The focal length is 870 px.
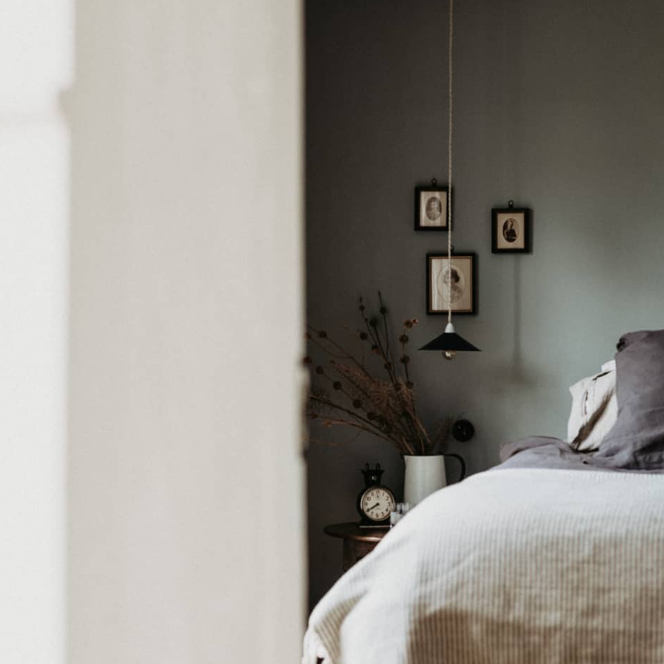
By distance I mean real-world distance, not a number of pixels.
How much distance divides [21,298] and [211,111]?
0.89 ft

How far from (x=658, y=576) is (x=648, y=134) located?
2414mm

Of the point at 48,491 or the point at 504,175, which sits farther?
the point at 504,175

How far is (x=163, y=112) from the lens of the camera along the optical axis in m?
0.39

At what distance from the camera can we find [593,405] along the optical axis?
9.91ft

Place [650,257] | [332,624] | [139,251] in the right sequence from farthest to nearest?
1. [650,257]
2. [332,624]
3. [139,251]

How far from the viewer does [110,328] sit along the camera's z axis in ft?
1.06

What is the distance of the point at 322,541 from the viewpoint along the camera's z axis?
12.1ft

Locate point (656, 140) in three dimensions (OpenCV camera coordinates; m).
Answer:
(1.33, -0.78, 3.52)

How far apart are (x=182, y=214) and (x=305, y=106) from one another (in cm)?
346

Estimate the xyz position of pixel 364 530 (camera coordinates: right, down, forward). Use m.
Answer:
(0.12, 0.75, 3.29)

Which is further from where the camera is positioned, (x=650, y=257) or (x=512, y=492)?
(x=650, y=257)

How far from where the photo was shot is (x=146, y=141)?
14.4 inches

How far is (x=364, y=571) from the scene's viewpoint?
1.80 meters

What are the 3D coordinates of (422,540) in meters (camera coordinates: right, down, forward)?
(0.18, 0.42, 1.74)

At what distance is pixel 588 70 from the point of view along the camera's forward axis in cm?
357

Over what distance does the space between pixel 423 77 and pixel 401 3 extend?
0.34 metres

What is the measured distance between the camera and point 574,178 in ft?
11.7

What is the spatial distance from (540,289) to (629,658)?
7.11ft

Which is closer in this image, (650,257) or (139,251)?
(139,251)

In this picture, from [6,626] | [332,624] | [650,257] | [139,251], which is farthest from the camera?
[650,257]

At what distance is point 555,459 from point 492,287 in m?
1.20

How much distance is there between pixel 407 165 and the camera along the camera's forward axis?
145 inches
